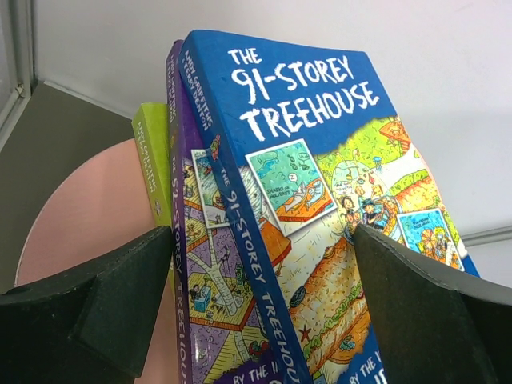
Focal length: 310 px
Query: If this photo were flipped left-to-right, would the blue book at [314, 158] be to the left or right of the green book at [150, 124]?
Result: left
Query: Tracing a straight line with your finger from the green book at [150, 124] toward the blue book at [314, 158], do you move left or right?
Result: right
